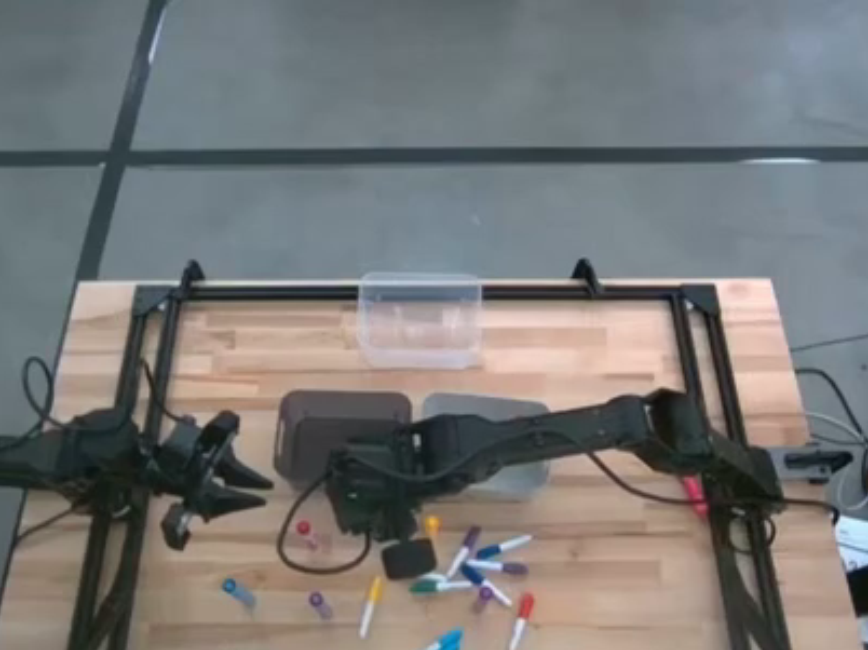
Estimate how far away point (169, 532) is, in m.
0.79
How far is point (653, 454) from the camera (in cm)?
69.9
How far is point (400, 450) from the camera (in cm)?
73.6
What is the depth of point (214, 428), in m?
0.88
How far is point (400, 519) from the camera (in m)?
0.84
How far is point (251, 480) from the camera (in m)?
0.87
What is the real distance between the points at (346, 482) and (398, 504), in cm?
10.0
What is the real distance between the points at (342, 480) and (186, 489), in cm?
23.1
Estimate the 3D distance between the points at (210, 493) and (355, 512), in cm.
17.9
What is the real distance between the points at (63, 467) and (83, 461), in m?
0.04
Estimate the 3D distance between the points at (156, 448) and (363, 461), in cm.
30.1
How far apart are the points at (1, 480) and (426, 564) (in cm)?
55.7
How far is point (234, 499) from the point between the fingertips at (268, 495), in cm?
4.4
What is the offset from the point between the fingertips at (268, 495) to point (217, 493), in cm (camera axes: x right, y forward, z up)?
-5.7, -2.8, 0.7
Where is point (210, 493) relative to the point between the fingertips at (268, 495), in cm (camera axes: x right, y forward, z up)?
-6.3, -3.5, 0.8
